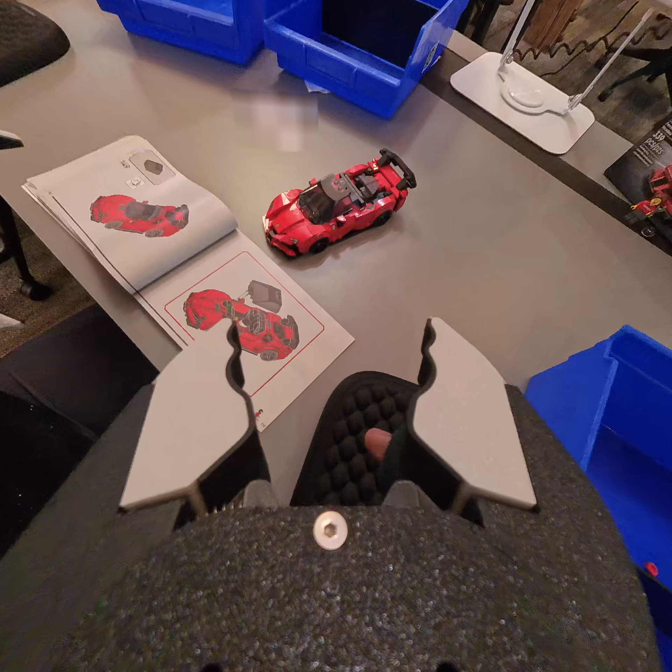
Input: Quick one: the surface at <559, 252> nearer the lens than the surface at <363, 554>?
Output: nope
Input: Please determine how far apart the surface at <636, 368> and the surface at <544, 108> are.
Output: roughly 47.9 cm
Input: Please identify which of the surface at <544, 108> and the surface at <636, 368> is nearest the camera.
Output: the surface at <636, 368>
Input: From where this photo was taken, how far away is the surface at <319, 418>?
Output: roughly 25.9 cm
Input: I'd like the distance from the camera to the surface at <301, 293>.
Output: roughly 29.8 cm
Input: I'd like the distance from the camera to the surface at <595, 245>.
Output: roughly 38.1 cm
